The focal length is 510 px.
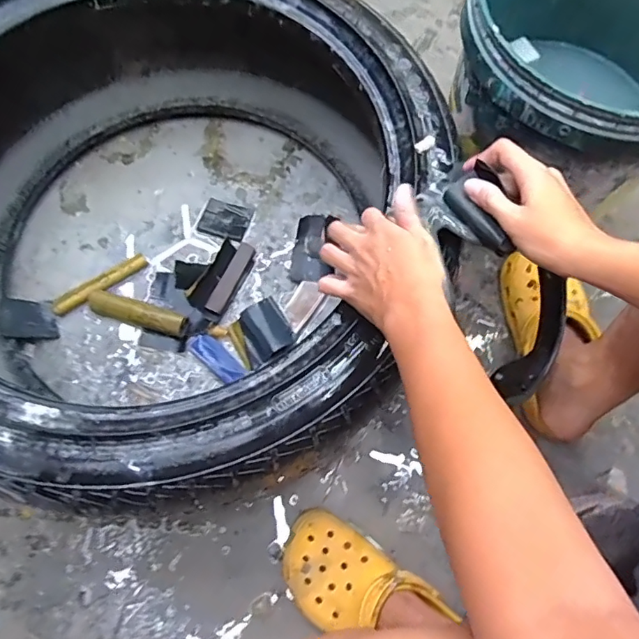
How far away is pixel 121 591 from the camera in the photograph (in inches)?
23.96

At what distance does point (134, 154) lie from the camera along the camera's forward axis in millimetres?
825

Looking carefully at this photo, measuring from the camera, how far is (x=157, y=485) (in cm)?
42.5

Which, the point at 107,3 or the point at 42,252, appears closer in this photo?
the point at 107,3

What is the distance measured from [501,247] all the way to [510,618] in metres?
0.31

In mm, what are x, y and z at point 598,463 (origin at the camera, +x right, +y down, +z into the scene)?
(365, 188, 670)

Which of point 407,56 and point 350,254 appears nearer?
point 350,254

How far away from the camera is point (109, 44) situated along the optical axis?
78.5 cm

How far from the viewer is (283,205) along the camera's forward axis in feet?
2.60

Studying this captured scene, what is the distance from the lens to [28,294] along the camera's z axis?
28.67 inches

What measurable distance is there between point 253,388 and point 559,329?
0.34 m

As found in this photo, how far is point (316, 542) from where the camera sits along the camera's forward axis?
23.28 inches

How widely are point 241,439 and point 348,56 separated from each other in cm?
44.4

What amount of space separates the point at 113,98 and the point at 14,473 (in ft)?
2.04

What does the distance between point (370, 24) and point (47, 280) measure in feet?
1.82

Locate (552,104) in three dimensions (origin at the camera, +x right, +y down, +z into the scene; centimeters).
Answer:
(22.1, -20.4, 48.4)

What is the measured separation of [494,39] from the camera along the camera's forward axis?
19.49 inches

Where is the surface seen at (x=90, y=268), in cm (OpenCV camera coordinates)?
(-33.7, -7.4, 75.3)

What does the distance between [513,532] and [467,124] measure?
1.681 ft

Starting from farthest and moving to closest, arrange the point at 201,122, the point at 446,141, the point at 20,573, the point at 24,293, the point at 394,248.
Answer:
the point at 201,122, the point at 24,293, the point at 20,573, the point at 446,141, the point at 394,248

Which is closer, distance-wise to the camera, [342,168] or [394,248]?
[394,248]

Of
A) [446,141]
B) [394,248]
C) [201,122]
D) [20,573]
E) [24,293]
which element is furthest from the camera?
[201,122]

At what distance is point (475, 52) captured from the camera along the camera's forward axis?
1.735 feet
